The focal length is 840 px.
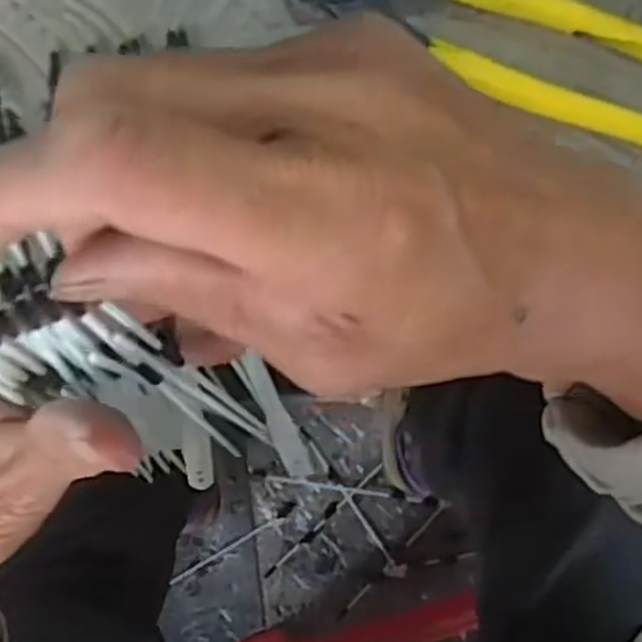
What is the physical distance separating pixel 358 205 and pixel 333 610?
3.231 ft

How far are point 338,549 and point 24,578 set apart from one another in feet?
2.04

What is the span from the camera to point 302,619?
103.5cm

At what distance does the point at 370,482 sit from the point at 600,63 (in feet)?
2.69

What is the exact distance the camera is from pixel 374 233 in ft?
0.42

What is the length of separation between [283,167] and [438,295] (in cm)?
3.6

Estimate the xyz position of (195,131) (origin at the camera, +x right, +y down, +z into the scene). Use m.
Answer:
(-0.019, -0.028, 0.124)

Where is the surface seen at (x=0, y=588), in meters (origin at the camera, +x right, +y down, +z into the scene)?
(-0.185, 0.154, 0.476)

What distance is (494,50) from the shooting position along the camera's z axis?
0.32 m

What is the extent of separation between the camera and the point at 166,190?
12.1 cm

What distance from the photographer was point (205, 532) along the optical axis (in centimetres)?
105.7

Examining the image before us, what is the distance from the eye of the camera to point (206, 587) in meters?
1.05

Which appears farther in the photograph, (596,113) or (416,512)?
(416,512)

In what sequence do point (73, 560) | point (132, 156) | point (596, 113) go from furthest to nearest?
1. point (73, 560)
2. point (596, 113)
3. point (132, 156)

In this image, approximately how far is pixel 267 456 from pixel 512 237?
943 millimetres

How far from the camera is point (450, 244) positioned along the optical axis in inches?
5.44

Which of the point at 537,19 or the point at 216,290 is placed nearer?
the point at 216,290

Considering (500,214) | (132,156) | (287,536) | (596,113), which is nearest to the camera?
(132,156)

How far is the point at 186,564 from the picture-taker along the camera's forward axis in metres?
1.05

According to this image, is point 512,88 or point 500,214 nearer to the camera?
point 500,214

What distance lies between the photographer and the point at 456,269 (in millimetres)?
141

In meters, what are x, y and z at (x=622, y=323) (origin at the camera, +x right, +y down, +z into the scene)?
(0.061, 0.000, 0.173)
